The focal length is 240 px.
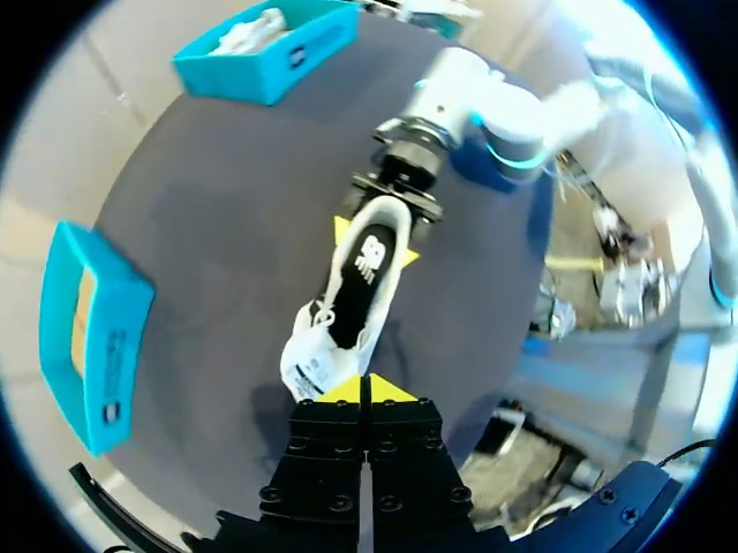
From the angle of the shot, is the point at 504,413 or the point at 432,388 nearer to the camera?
the point at 432,388

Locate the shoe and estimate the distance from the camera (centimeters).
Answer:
[360,277], 32.0 centimeters

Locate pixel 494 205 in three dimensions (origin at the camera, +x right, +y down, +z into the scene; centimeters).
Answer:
(24.0, -14.5, 40.1)

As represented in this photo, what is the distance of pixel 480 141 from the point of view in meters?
0.419

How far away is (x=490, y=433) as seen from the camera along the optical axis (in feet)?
2.545

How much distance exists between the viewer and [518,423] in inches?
30.99

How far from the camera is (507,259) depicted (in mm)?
391

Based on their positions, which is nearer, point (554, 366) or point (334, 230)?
point (334, 230)

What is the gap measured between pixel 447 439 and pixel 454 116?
0.503 m

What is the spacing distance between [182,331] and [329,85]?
0.553 m

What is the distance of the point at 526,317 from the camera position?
384 millimetres

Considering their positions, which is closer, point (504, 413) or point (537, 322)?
point (504, 413)

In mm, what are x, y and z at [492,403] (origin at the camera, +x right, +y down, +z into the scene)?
(227, 219, 358)

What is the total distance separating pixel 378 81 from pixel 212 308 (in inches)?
22.22

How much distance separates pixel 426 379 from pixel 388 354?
0.076m

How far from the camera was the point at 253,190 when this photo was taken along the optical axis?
1.145 feet

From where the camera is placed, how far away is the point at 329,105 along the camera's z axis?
1.263 ft

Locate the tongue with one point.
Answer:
(310, 372)

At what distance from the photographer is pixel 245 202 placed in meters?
0.345
